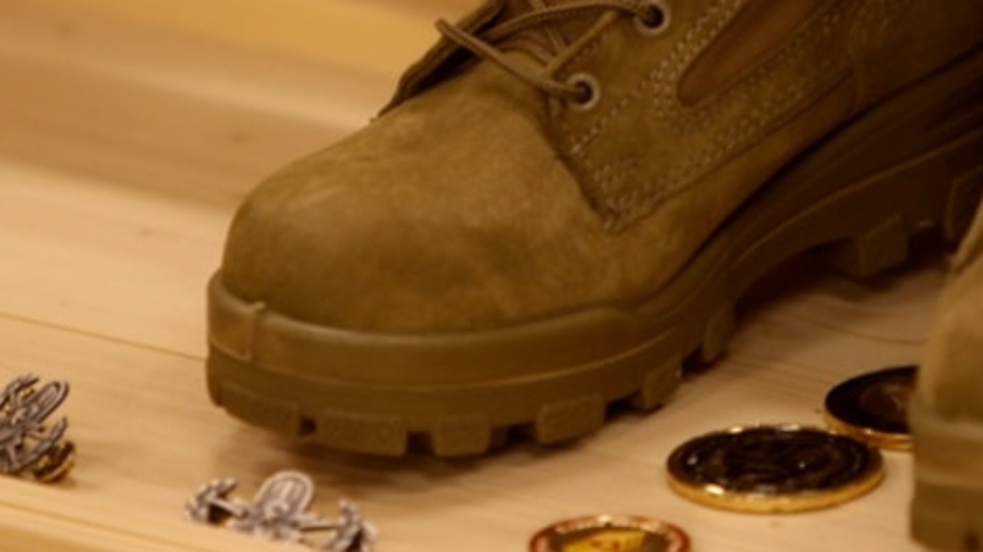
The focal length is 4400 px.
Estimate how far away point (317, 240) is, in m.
1.033
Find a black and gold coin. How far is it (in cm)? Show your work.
Position in the image: (773, 469)
Edge pixels: (665, 469), (884, 467)
Apparent span = sqrt((884 - 665)^2 + (469 - 467)^2) = 219 px
Real span ≈ 5.2 cm
Distance = focal length * real span / apparent span = 4400 * 5.2 / 219 = 104.5 cm
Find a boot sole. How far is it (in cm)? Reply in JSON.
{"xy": [615, 342], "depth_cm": 105.8}
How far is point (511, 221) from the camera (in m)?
1.045
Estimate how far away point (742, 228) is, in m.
1.093
